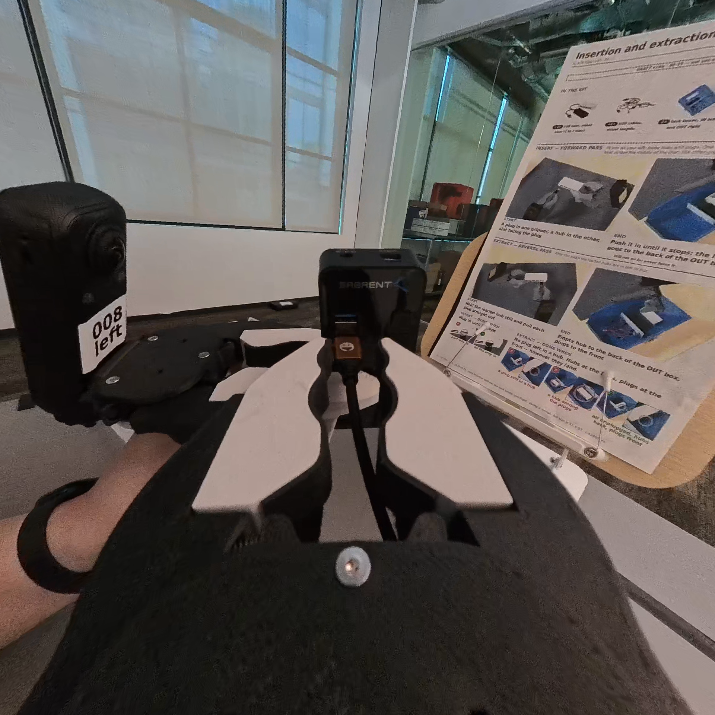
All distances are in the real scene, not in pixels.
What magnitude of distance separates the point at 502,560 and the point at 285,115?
342.4 centimetres

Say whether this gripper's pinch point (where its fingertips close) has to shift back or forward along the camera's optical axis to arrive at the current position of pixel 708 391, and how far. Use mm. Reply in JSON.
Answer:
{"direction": "forward", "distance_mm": 146}

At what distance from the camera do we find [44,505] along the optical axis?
0.180 meters

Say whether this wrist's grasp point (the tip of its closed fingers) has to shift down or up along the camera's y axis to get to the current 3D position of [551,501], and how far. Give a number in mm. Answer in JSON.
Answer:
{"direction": "down", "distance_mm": 38}

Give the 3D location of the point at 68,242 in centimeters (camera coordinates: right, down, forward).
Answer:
(-10.8, -4.3, 11.2)

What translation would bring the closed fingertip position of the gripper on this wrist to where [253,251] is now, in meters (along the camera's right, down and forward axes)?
(-0.991, -0.999, 2.713)

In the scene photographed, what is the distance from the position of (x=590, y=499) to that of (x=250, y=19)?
3438 millimetres

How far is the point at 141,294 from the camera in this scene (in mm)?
2398

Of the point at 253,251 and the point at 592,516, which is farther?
the point at 253,251

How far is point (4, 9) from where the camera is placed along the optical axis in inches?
61.37

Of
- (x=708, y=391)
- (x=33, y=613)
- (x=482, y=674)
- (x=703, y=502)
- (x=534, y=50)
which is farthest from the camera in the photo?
(x=534, y=50)

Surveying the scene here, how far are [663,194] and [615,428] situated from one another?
254 mm

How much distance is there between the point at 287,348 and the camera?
0.186 m

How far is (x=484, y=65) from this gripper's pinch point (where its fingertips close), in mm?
5165

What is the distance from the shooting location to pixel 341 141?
120.44 inches

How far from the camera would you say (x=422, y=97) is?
2956mm

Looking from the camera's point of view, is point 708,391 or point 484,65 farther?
point 484,65

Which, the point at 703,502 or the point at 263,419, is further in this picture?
the point at 703,502

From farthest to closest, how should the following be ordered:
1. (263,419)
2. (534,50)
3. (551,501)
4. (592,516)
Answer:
1. (534,50)
2. (592,516)
3. (263,419)
4. (551,501)

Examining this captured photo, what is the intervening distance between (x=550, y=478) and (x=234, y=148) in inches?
124.74

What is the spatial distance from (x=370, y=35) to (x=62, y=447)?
389.5cm

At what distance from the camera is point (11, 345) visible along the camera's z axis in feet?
6.280

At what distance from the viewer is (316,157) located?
2.956 m

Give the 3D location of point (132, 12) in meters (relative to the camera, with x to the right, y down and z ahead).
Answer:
(-1.383, -2.121, 1.846)

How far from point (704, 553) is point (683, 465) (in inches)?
8.82

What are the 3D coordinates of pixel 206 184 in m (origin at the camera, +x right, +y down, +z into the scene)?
(-1.233, -1.419, 2.455)

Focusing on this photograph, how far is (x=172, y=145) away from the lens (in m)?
2.221
